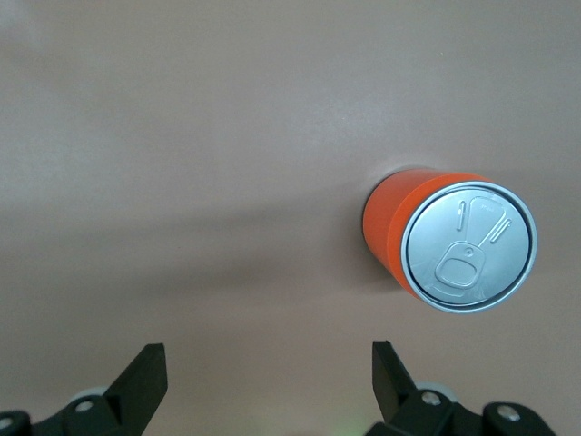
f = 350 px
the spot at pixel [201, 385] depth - 26.9 in
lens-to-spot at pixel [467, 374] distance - 26.4 in
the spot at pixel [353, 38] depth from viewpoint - 22.5 in
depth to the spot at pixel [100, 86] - 23.3 in
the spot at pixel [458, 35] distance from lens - 22.4 in
